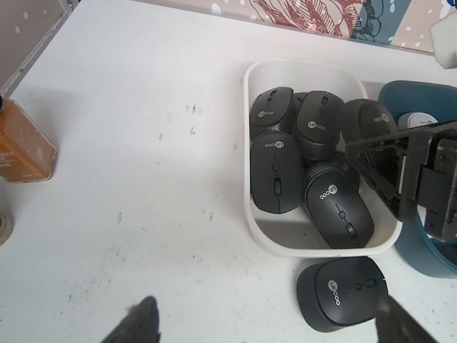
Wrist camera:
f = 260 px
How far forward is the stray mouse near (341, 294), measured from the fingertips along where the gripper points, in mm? 108 millimeters in the pointing direction.
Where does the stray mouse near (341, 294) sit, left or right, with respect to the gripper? My answer: right.
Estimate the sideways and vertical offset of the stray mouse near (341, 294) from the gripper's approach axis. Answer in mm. It's 73 millimeters right and 135 millimeters down.
